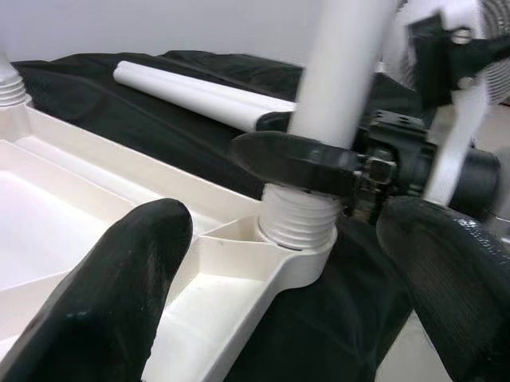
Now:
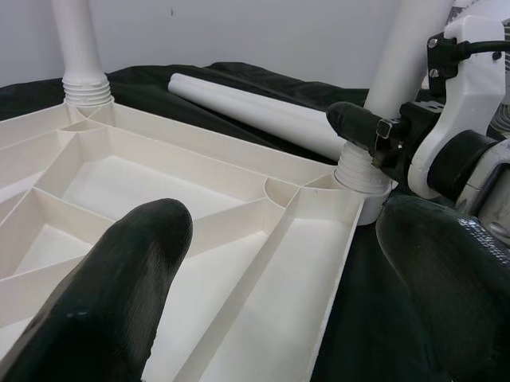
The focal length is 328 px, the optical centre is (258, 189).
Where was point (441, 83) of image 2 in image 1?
moved
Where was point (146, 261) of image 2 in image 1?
on the gripper
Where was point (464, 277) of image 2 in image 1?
on the gripper
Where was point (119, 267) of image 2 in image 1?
on the gripper
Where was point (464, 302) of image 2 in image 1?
on the gripper
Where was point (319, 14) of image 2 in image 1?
out of view
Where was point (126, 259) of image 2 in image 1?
on the gripper
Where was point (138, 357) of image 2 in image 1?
on the gripper
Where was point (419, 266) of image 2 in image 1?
on the gripper
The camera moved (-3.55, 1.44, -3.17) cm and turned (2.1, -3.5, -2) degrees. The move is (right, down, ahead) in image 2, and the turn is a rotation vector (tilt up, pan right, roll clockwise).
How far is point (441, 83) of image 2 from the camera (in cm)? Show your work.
Same point in image 1: it moved, so can't triangulate
Depth by eye ≈ 21.3 cm
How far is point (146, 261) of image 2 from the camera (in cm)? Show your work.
Same point in image 1: it moves with the camera, so can't triangulate
Depth by eye ≈ 6.8 cm
